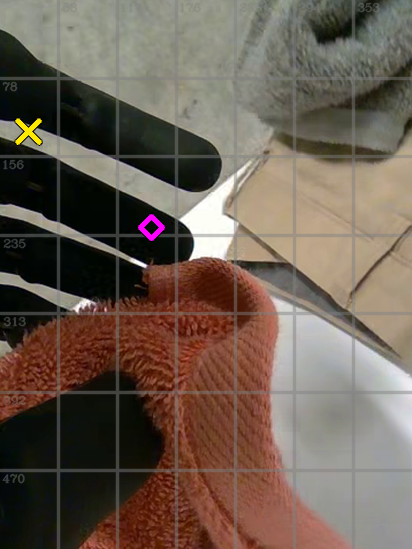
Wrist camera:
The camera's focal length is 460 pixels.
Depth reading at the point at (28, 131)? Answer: 560 mm
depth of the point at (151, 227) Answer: 140 mm
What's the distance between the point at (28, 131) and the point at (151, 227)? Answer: 492 mm
